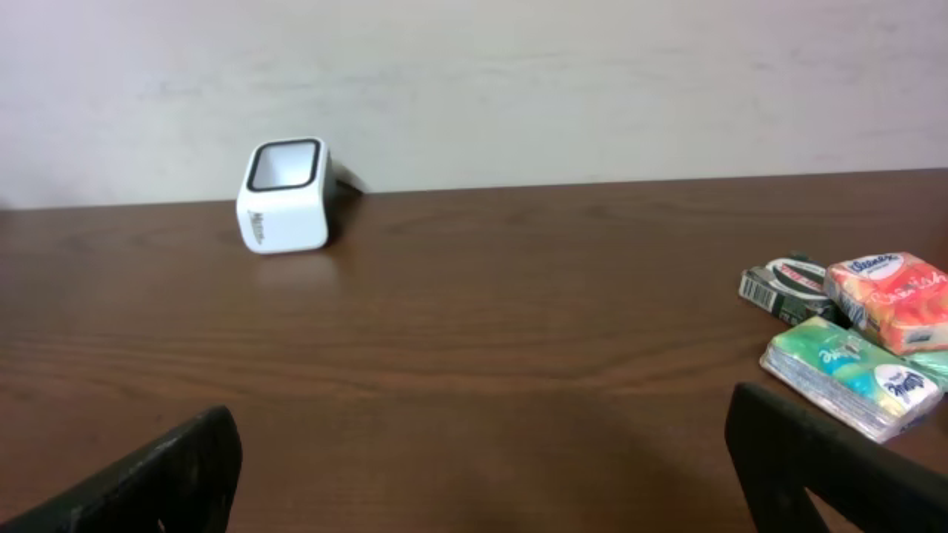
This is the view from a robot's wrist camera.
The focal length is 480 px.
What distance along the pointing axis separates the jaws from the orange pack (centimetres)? 19.4 cm
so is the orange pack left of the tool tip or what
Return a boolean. false
